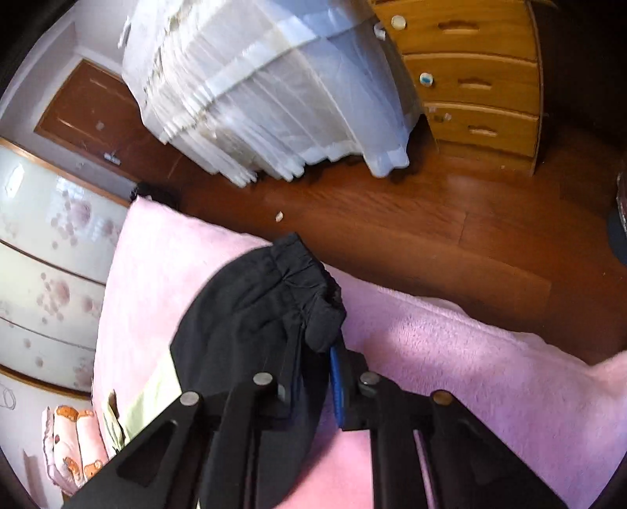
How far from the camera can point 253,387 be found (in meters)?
0.075

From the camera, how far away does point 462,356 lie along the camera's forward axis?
0.368 ft

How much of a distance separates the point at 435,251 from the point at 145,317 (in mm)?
721

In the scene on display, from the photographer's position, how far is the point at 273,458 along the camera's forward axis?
0.108 metres

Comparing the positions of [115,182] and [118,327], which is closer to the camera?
[118,327]

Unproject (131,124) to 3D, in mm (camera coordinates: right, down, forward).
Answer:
(-1970, -1552, 1665)

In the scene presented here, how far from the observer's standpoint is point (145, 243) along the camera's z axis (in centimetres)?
46.1

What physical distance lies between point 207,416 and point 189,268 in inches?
8.92

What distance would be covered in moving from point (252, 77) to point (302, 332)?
74.5cm

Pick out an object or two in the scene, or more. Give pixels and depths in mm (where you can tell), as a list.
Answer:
- white curtain (266,86): 552 mm
- black cuff (299,269)
- wooden drawer chest (470,78)

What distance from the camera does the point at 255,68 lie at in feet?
1.597

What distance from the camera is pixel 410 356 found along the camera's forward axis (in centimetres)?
12.8

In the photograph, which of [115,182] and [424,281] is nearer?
[424,281]

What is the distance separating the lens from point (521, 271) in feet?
1.527

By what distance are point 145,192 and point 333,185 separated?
190.6 cm

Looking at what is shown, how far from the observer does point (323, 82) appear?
0.466 meters

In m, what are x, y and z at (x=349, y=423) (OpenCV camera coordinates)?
(0.012, 0.052, 0.068)

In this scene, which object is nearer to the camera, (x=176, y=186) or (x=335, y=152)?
(x=335, y=152)
